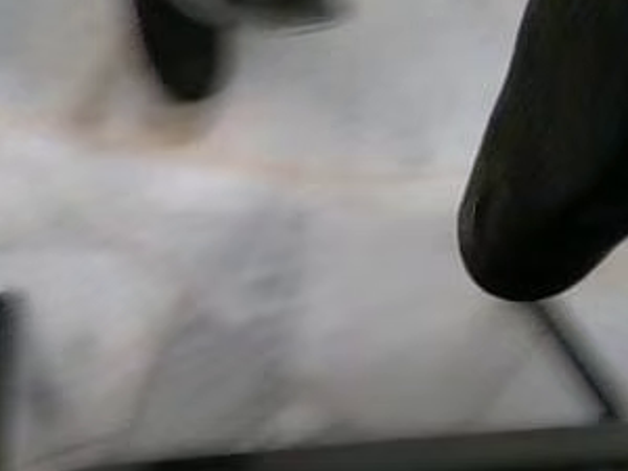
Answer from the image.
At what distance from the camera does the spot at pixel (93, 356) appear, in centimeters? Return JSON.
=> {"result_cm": 65.1}
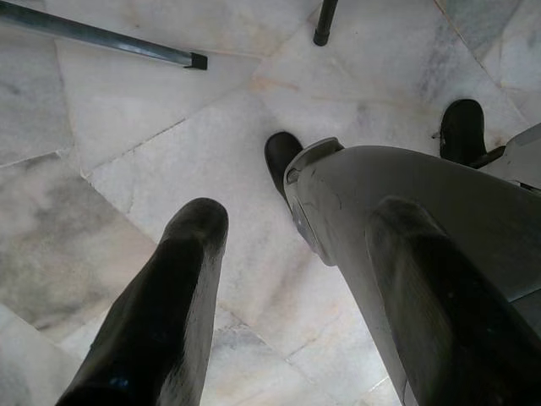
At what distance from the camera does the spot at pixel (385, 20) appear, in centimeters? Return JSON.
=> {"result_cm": 54.3}
